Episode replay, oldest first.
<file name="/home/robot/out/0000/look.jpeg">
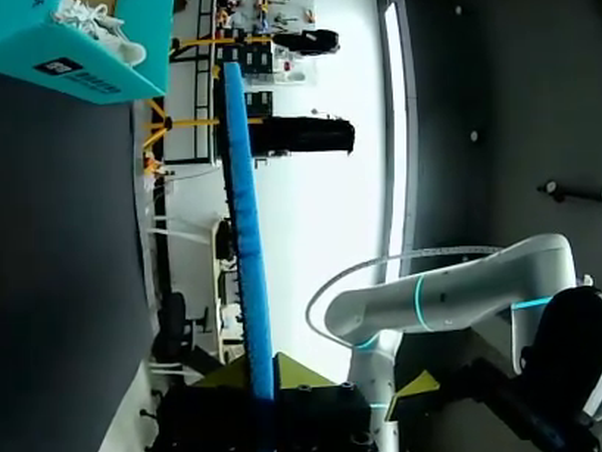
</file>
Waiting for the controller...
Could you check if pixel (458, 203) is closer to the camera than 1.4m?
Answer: No.
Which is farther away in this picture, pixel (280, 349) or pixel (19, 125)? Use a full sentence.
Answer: Given pixel (280, 349) and pixel (19, 125), the farther one from the lens is pixel (280, 349).
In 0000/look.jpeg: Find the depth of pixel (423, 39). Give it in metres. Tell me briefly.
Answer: The camera is separated from pixel (423, 39) by 2.70m.
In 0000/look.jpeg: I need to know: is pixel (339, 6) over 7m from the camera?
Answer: No.
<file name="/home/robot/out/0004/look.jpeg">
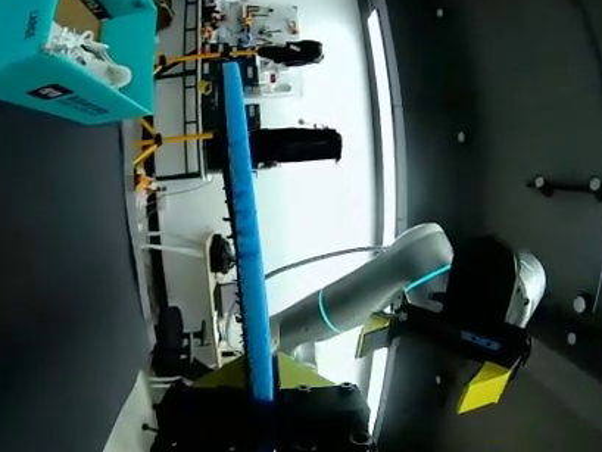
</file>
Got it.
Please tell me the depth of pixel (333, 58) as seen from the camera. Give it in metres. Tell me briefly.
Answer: The camera is separated from pixel (333, 58) by 3.14m.
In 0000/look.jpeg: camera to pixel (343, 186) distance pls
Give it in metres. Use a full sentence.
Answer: The distance from the camera to pixel (343, 186) comes out to 3.27m.
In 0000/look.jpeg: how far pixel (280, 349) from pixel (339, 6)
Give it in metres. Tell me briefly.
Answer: The estimated distance from pixel (339, 6) to pixel (280, 349) is 4.09m.
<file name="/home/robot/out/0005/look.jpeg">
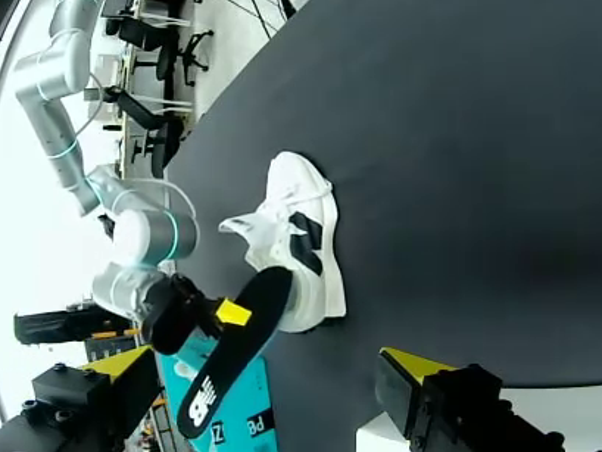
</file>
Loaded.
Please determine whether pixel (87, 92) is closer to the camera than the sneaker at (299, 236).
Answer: No.
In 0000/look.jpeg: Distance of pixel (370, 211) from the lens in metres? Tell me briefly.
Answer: The image puts pixel (370, 211) at a depth of 3.37m.
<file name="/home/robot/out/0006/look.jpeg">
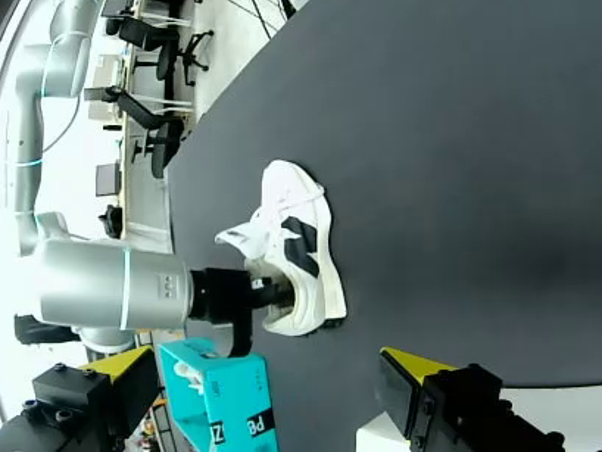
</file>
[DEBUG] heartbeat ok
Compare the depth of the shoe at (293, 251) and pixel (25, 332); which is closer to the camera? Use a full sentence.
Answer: Of the shoe at (293, 251) and pixel (25, 332), the lower depth value goes to the shoe at (293, 251).
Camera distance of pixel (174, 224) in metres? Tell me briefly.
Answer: Looking through the camera, pixel (174, 224) is about 1.14m away.
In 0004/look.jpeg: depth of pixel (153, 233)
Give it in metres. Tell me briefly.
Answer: Along the camera's viewing axis, pixel (153, 233) is 3.00m out.
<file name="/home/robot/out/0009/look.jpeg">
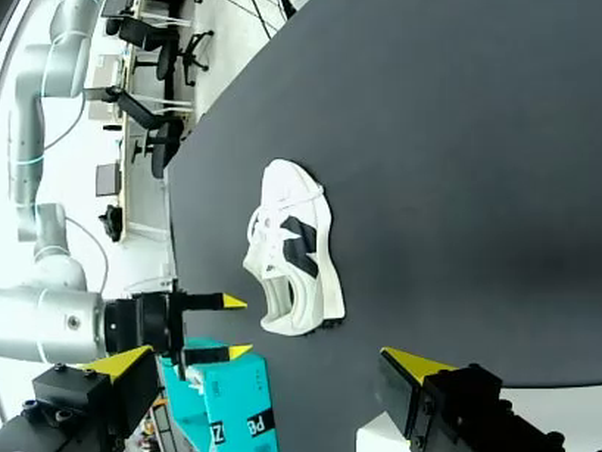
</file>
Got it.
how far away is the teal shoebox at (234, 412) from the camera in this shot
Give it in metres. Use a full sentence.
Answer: From the lens, the teal shoebox at (234, 412) is about 0.58m away.
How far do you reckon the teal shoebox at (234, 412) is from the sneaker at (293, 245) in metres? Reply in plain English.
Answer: Straight-line distance, the teal shoebox at (234, 412) to the sneaker at (293, 245): 0.42m.
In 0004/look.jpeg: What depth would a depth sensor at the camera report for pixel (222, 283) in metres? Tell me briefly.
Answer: Along the camera's viewing axis, pixel (222, 283) is 3.01m out.
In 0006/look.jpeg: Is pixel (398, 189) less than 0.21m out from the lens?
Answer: No.
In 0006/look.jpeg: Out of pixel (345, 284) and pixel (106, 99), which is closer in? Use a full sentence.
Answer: Looking at pixel (345, 284) and pixel (106, 99), the camera sits closer to pixel (345, 284).
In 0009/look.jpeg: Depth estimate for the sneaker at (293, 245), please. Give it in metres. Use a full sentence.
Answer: The estimated depth of the sneaker at (293, 245) from the camera is 0.45m.
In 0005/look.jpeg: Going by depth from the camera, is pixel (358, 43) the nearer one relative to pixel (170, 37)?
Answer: Yes.
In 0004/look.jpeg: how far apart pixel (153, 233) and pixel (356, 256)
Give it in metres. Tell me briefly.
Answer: The estimated distance from pixel (356, 256) to pixel (153, 233) is 2.23m.
